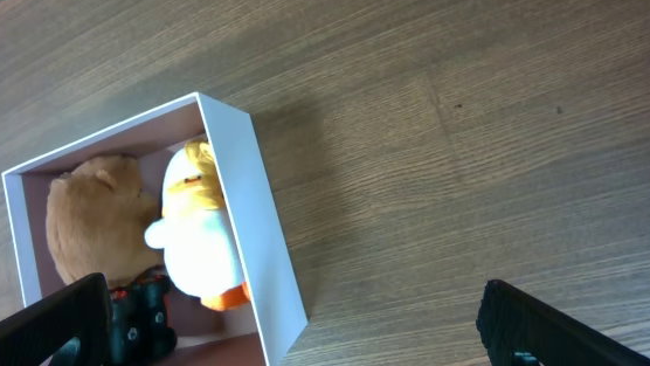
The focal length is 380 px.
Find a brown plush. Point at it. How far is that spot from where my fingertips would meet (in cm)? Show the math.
Where the fingertips would meet: at (300, 293), depth ≈ 9.5 cm
Brown plush: at (101, 207), depth ≈ 28.9 cm
Forward = object depth - fingertip depth = 28.9 - 9.5 = 19.4 cm
Right of the fingertips ≈ -15.3 cm
Down from the fingertips ≈ 0.6 cm
Distance = sqrt(forward^2 + right^2 + down^2) = sqrt(19.4^2 + (-15.3)^2 + 0.6^2) = 24.7 cm
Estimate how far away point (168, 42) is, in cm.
38.0
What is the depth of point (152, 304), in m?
0.310
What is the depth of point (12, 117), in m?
0.429
